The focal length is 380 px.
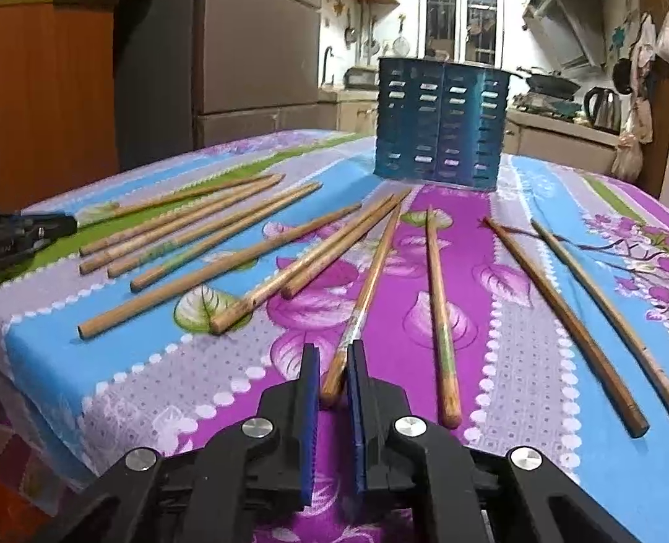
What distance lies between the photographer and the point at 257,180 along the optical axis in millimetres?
384

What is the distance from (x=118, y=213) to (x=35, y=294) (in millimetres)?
140

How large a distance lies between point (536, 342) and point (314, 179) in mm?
299

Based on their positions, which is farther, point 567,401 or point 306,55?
point 306,55

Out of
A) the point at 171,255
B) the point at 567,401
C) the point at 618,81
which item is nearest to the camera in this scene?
the point at 567,401

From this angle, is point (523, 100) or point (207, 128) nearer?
point (207, 128)

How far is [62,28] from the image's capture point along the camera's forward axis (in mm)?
566

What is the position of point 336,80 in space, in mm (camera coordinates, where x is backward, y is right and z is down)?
(-2720, 23, -1484)

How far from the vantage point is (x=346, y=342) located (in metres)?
0.152

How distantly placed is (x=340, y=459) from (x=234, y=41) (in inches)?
37.53

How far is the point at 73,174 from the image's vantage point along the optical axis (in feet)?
2.426

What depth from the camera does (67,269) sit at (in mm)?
197

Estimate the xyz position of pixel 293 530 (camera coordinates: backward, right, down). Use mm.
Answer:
(-81, -10, 67)

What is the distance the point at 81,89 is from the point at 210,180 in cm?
63.9

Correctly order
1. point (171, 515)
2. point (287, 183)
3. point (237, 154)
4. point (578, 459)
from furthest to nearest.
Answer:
point (237, 154) → point (287, 183) → point (578, 459) → point (171, 515)

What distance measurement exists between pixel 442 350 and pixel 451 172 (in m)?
0.298

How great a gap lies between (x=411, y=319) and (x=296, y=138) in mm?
598

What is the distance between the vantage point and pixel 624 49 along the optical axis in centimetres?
119.0

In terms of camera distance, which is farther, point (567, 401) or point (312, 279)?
point (312, 279)

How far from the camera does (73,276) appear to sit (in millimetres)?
190

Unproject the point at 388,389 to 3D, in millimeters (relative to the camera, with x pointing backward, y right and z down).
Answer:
(-100, 15, 32)

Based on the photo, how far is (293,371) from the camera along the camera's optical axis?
0.137 metres

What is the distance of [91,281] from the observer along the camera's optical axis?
0.613 ft
